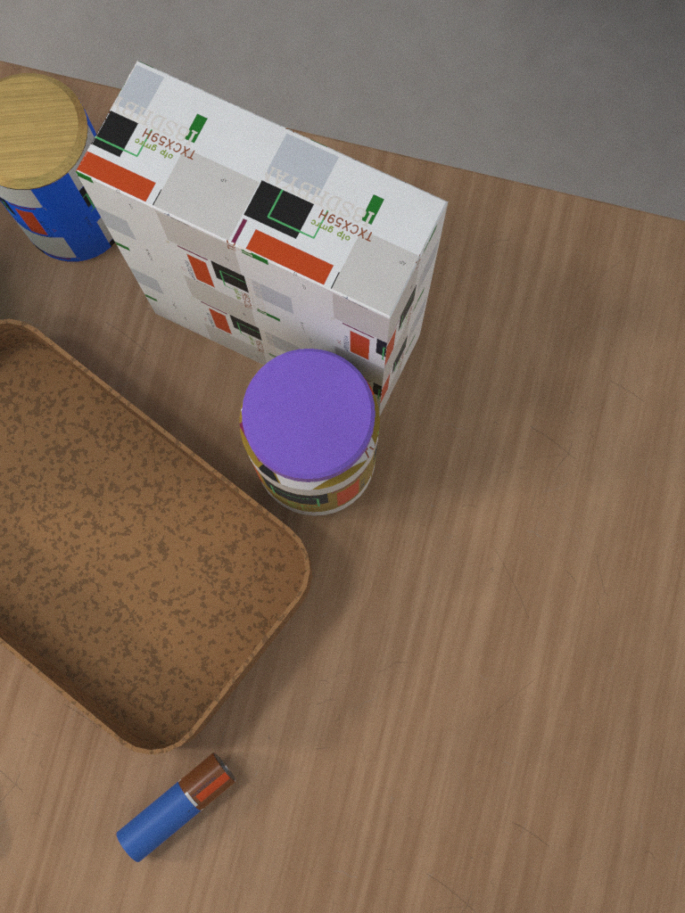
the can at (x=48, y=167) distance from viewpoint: 0.61 meters.
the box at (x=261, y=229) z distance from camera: 0.51 meters.
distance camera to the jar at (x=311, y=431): 0.57 meters.
